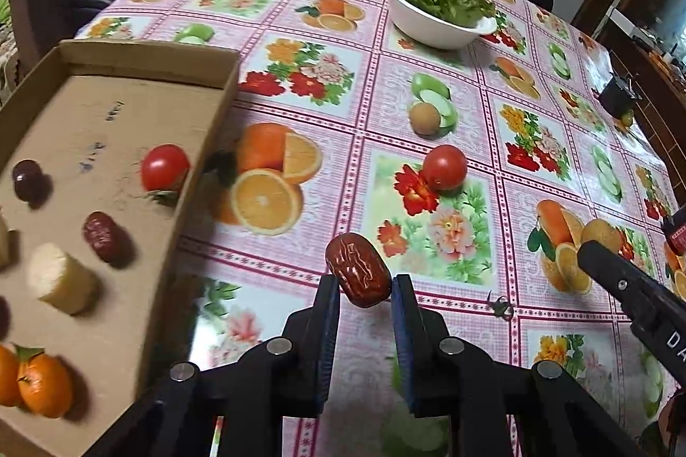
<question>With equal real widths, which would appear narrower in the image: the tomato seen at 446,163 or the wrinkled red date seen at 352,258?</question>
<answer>the tomato</answer>
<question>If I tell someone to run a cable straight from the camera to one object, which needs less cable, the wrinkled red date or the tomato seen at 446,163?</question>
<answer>the wrinkled red date</answer>
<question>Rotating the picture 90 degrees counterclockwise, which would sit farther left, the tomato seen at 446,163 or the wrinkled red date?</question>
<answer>the tomato</answer>
